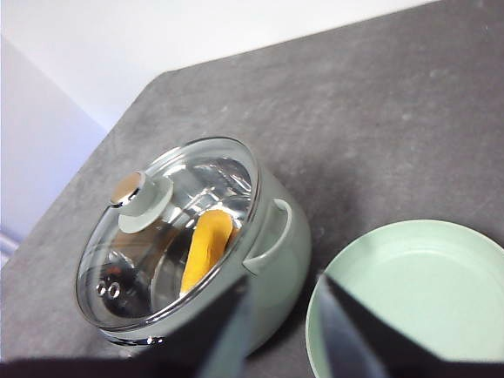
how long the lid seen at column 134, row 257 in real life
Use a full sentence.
The real-world length of the lid seen at column 134, row 257 comes to approximately 23.1cm.
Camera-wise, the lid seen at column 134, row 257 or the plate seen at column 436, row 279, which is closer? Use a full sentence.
In the comparison between the lid seen at column 134, row 257 and the plate seen at column 436, row 279, the closer to the camera is the plate.
